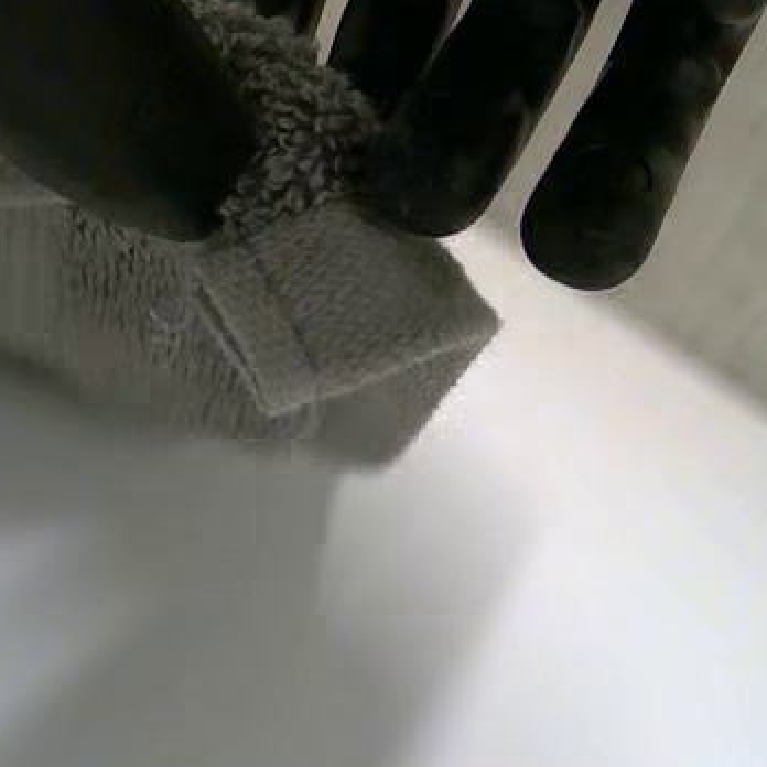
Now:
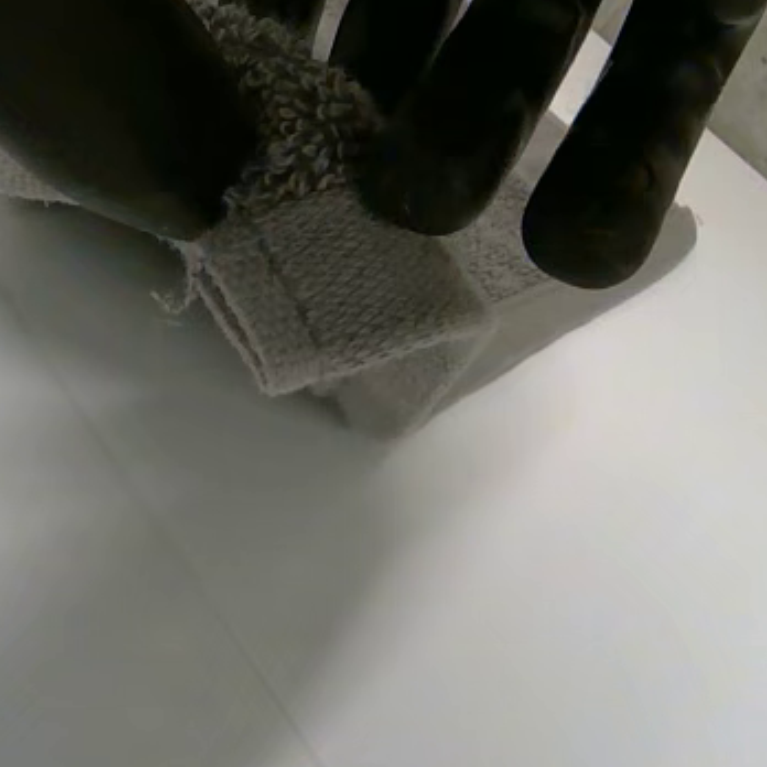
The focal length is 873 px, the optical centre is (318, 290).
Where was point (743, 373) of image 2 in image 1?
[526, 465]
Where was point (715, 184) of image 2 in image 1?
[475, 267]
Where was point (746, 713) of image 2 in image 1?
out of view
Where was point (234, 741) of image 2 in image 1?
out of view
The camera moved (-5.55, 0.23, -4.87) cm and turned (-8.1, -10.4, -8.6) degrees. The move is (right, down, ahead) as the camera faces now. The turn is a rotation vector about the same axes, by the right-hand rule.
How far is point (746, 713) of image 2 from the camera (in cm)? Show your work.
Match in image 1: out of view, so can't triangulate
Estimated depth ≈ 31.6 cm
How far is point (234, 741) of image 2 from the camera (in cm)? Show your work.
Match in image 1: out of view, so can't triangulate
Estimated depth ≈ 25.2 cm
